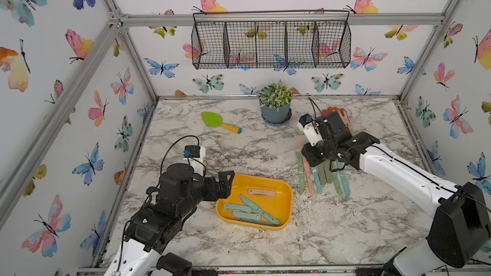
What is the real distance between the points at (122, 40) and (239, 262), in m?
0.897
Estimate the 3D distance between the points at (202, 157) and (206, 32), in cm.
52.8
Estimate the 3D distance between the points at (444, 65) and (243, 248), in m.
0.980
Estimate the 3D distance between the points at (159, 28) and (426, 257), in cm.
108.2
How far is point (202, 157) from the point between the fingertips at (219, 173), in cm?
11.3
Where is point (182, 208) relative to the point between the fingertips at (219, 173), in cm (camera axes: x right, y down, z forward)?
-5.0, 4.0, -18.2
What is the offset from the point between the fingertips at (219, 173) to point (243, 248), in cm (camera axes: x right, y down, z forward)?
6.2, 24.7, 6.7
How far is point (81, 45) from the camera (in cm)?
81.6
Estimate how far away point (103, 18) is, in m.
0.915
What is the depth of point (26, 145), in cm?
58.8
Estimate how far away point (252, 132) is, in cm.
110.8
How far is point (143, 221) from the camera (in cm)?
50.9
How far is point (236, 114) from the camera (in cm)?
117.2
